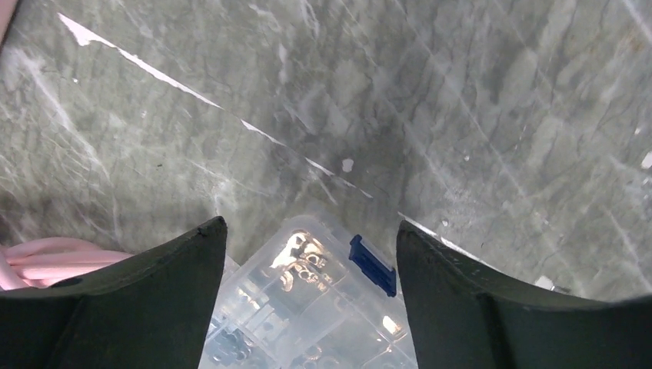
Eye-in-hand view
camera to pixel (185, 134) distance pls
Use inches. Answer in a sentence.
Measured from the camera, pixel (185, 134) is 7.3 in away.

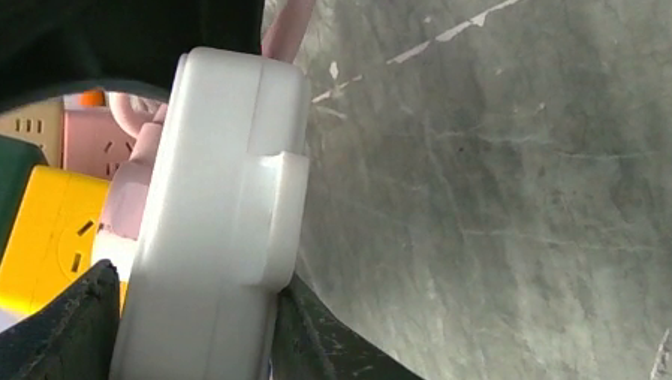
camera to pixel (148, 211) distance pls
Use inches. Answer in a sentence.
Measured from the camera, pixel (148, 211) is 5.0 in away.

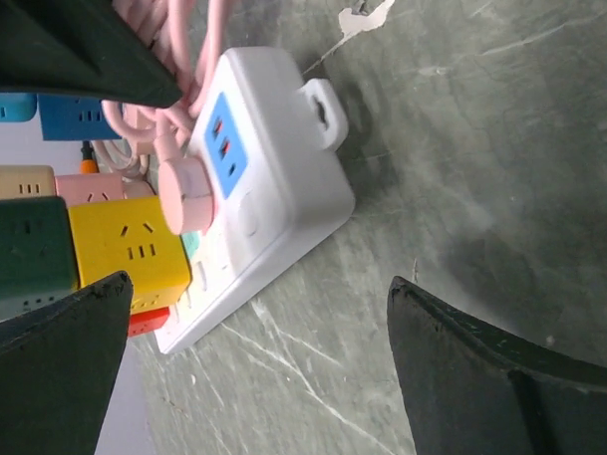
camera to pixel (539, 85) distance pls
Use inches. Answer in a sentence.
Measured from the camera, pixel (539, 85) is 4.8 in away.

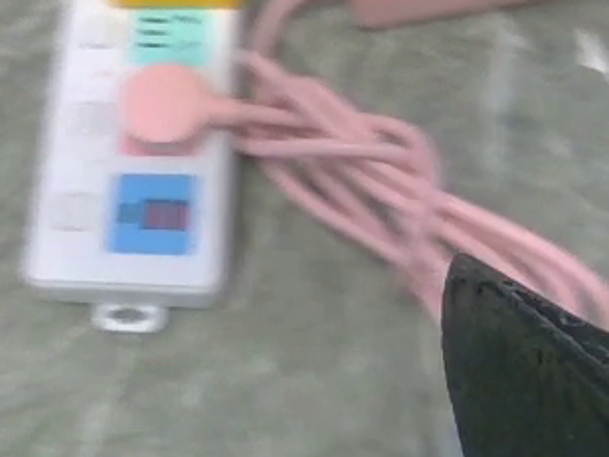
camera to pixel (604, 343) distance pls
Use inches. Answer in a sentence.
Measured from the camera, pixel (604, 343) is 4.2 in away.

